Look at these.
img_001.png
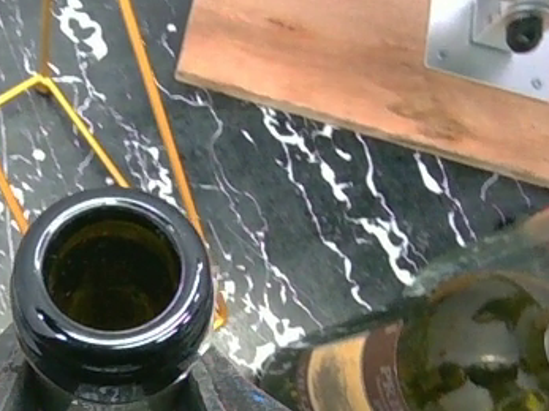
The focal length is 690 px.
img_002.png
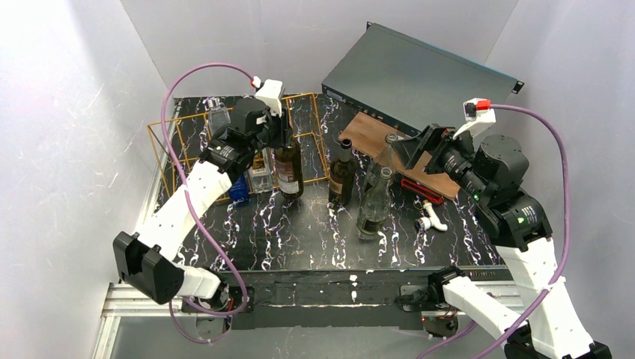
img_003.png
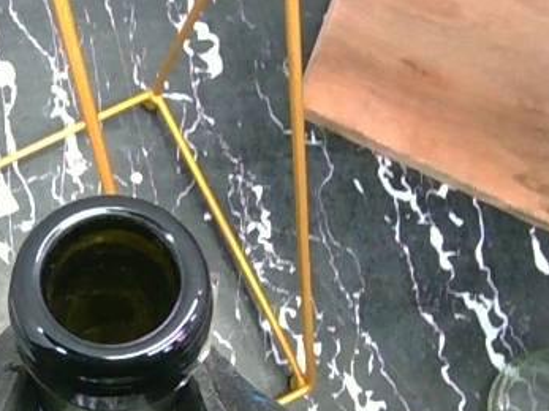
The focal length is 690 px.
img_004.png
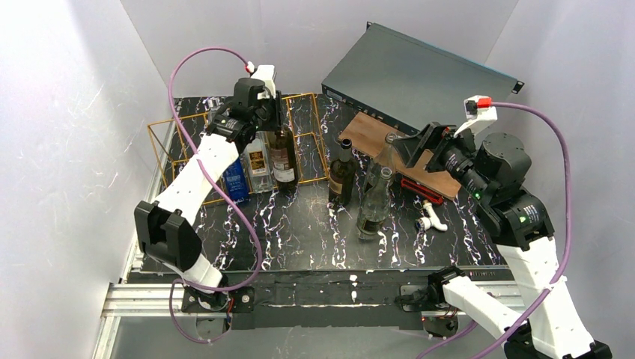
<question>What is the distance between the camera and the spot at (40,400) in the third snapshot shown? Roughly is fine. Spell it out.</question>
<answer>Twelve centimetres.</answer>
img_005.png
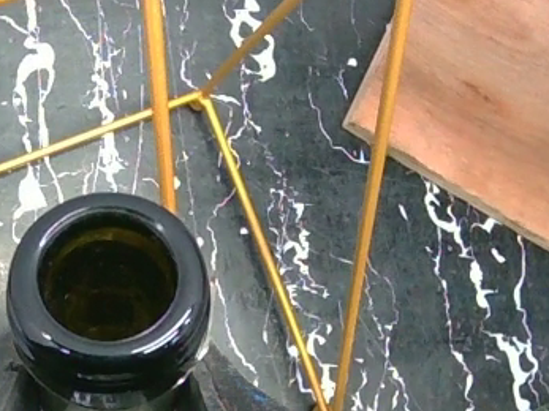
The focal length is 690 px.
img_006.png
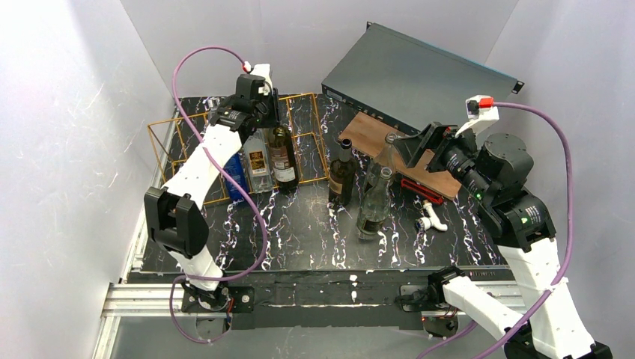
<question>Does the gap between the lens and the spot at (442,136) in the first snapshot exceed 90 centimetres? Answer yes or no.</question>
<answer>No.</answer>
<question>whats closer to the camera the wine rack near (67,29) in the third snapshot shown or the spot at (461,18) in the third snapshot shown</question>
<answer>The wine rack near (67,29) in the third snapshot shown.</answer>
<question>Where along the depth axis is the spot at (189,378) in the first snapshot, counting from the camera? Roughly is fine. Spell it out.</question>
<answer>Twelve centimetres.</answer>
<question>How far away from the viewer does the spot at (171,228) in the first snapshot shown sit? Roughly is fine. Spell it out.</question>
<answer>Ten centimetres.</answer>
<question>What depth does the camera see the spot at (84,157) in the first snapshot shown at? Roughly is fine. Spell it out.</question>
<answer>Forty-four centimetres.</answer>
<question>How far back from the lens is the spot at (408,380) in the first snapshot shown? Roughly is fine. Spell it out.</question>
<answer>Twenty-seven centimetres.</answer>
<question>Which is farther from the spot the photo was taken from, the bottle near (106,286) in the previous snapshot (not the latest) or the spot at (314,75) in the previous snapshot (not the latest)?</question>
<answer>The spot at (314,75) in the previous snapshot (not the latest).</answer>
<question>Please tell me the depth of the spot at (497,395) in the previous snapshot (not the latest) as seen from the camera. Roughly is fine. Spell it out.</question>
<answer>Forty-five centimetres.</answer>
